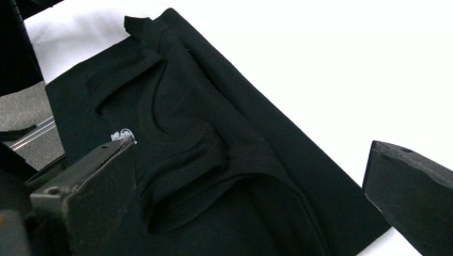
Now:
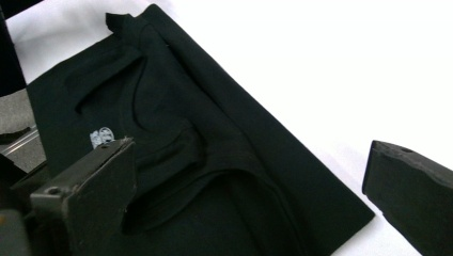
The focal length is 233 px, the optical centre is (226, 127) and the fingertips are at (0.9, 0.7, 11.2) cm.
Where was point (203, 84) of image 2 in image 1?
[224, 89]
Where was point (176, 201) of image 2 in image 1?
[198, 202]
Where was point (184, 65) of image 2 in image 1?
[204, 70]
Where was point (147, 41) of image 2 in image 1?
[167, 44]
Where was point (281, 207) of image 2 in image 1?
[303, 210]
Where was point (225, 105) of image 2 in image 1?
[246, 110]
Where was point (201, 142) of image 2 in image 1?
[223, 146]
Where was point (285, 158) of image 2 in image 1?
[304, 162]
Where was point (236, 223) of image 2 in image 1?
[258, 225]
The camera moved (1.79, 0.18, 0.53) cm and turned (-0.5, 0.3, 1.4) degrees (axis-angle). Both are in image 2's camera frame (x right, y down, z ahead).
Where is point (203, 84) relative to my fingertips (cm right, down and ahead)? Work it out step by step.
In image 1: (224, 89)
Lens distortion: small
Without the rotation = (224, 89) rotated by (0.5, -0.3, -1.4) degrees = (222, 87)
Parallax in x = 222 - 203 = 19 px
Pixels from centre = 222 - 226 = -4 px
Depth = (focal length * move right - pixels from centre * move ahead) / parallax = (233 * 1.79 - (-4) * 0.53) / 19 = (417.07 - (-2.12)) / 19 = 419.19 / 19 = 22.1 cm
Right of the camera = (x - centre x) * depth / focal length = (203 - 226) * 22.1 / 233 = -2.2 cm
Down from the camera = (y - centre y) * depth / focal length = (84 - 127) * 22.1 / 233 = -4.1 cm
From the fingertips = (right, down, depth) - fingertips = (-2.2, -4.1, 22.1) - (0.9, 0.7, 11.2) = (-3.1, -4.8, 10.9) cm
Between the fingers? no
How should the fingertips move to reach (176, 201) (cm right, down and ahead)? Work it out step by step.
In image 1: (198, 202)
Lens distortion: small
Without the rotation = (198, 202) rotated by (0.5, -0.3, -1.4) degrees = (199, 200)
Parallax in x = 199 - 176 = 23 px
Pixels from centre = 199 - 226 = -27 px
Depth = (focal length * move right - pixels from centre * move ahead) / parallax = (233 * 1.79 - (-27) * 0.53) / 23 = (417.07 - (-14.31)) / 23 = 431.38 / 23 = 18.8 cm
Right of the camera = (x - centre x) * depth / focal length = (176 - 226) * 18.8 / 233 = -4.0 cm
Down from the camera = (y - centre y) * depth / focal length = (201 - 127) * 18.8 / 233 = 6.0 cm
From the fingertips = (right, down, depth) - fingertips = (-4.0, 6.0, 18.8) - (0.9, 0.7, 11.2) = (-4.9, 5.3, 7.6) cm
Between the fingers? no
